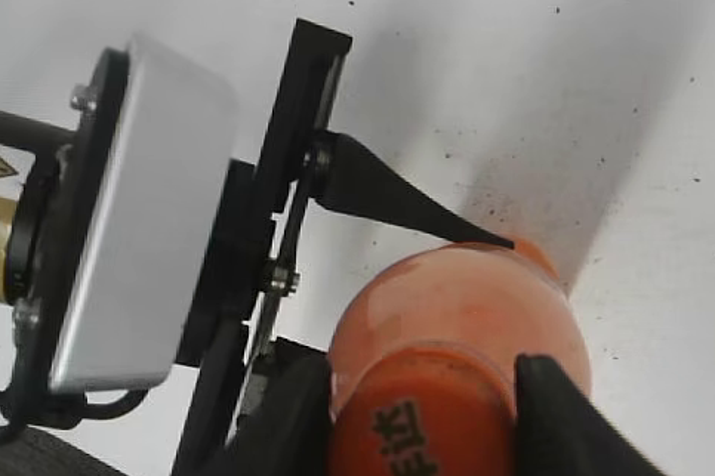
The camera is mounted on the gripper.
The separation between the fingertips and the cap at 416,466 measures 15 millimetres.
